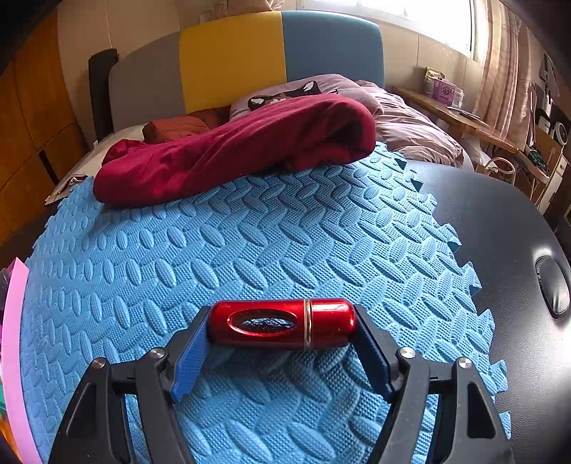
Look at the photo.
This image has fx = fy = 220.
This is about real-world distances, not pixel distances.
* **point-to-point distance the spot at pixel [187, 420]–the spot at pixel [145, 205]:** 19.8 centimetres
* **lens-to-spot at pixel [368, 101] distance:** 34.0 centimetres
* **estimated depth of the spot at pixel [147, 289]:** 13.4 centimetres
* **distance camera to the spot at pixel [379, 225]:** 16.4 centimetres
